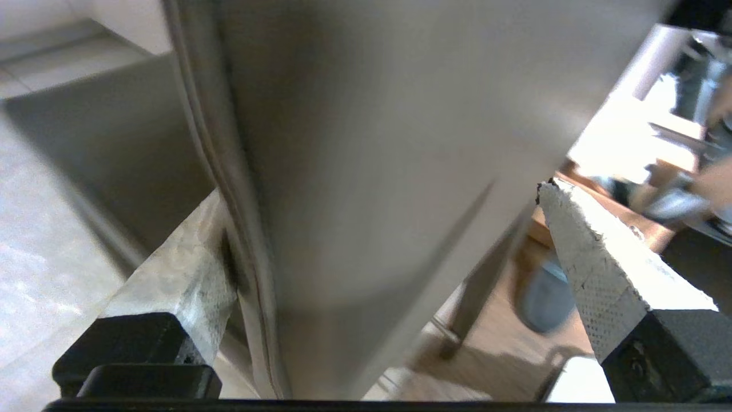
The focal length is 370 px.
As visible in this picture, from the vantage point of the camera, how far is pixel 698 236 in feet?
2.491

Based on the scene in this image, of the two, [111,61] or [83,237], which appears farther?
[111,61]

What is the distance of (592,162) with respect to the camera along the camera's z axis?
2.917 feet

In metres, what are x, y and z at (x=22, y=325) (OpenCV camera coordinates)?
(-0.753, 0.254, 0.799)

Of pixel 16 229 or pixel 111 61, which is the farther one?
pixel 111 61

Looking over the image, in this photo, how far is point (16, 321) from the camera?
31.77 inches

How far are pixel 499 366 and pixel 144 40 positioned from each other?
4.938ft

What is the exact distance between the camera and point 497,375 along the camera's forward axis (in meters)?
0.790

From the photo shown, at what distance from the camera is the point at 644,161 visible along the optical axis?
0.911 m

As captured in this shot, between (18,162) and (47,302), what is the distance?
2.034 ft

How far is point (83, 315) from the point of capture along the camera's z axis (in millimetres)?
824

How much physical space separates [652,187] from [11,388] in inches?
55.63

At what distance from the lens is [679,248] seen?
776mm

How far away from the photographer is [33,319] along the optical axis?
812mm

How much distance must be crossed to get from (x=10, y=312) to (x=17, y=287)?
67 mm

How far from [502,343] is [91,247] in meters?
1.056

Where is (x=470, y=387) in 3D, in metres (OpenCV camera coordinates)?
(0.216, 0.370, 0.769)

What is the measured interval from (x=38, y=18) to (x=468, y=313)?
1.852 m

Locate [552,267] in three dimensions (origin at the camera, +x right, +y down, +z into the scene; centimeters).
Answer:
(43.0, 13.5, 86.1)

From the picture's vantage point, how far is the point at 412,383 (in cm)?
76.7
